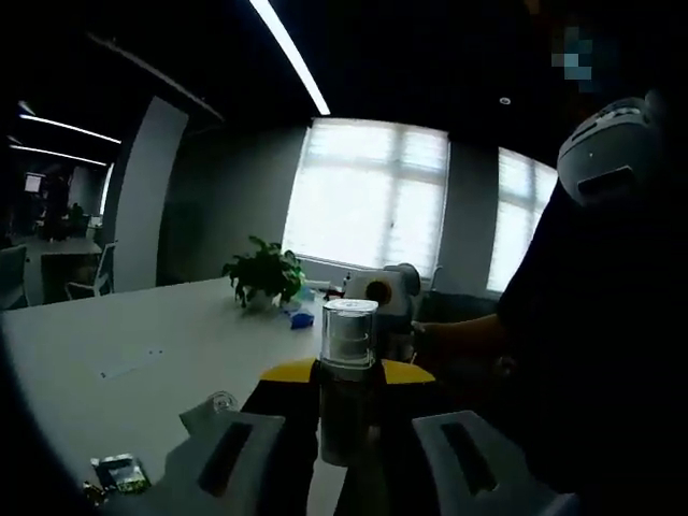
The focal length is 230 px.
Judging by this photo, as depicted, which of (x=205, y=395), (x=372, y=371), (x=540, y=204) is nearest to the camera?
(x=372, y=371)

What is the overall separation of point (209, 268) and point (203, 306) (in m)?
2.359

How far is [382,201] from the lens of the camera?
2.483 metres

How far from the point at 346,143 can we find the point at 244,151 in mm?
1474

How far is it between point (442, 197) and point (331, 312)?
258.9 centimetres

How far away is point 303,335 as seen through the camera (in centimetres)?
88.4

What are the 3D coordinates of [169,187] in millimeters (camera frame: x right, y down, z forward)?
(-2967, -1162, 2770)

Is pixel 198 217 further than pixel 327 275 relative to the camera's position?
Yes

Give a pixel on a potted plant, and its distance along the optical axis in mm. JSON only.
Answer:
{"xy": [263, 274], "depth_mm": 1033}

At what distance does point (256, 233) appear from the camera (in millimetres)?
2711

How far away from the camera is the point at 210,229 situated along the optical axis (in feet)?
9.294

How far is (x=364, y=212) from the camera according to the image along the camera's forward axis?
2520mm

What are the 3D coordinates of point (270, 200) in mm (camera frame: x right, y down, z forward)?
(-977, -717, 2672)

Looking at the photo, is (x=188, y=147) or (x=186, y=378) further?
(x=188, y=147)

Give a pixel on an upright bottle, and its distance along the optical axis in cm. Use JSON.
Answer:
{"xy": [347, 403], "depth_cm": 10.8}

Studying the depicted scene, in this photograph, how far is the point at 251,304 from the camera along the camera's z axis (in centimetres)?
102.3

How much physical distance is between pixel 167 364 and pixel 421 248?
2.414 meters

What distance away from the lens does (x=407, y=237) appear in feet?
7.999

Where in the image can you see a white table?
[129, 344]

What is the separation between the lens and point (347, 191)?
8.374ft
